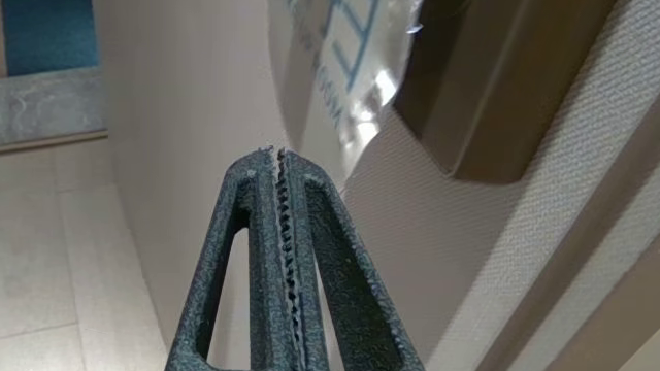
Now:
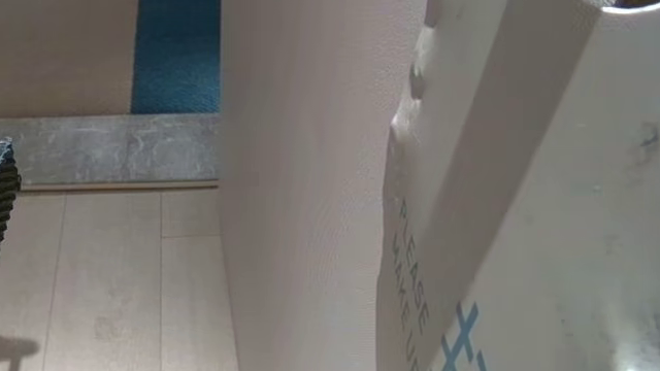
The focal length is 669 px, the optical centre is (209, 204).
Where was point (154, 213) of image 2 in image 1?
[47, 170]
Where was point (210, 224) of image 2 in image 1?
[105, 172]
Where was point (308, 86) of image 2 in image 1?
out of view
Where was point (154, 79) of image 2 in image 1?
[26, 41]
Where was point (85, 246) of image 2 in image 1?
out of view
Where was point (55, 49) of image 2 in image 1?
out of view
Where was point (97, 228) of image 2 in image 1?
out of view
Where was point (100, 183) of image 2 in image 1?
out of view
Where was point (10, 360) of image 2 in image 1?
out of view
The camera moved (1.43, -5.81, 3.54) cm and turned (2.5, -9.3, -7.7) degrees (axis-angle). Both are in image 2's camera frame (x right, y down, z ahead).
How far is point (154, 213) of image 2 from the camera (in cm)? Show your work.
Match in image 1: (47, 170)
Lens distortion: small
Corrected for the turn = (47, 170) rotated by (-2.5, 9.3, 7.7) degrees = (162, 186)
Disparity in y = 186 - 213 = -27 px
Pixels from centre = 186 - 204 = -18 px
Depth = (focal length × move down - pixels from centre × move ahead) / disparity = (669 × (-5.81) - (-18) × 3.54) / (-27) = (-3886.89 - (-63.72)) / (-27) = -3823.17 / (-27) = 141.6 cm
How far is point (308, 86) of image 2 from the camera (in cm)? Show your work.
Match in image 1: out of view, so can't triangulate
Depth by eye ≈ 43.6 cm
